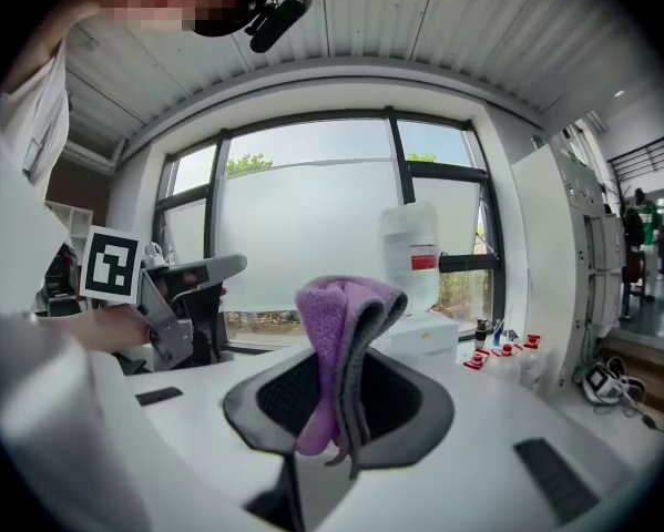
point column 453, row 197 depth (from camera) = 1.18 m.
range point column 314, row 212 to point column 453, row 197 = 1.20 m.
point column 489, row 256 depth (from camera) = 1.13 m.
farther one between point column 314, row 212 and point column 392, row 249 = Point column 314, row 212.
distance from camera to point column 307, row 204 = 1.31 m.
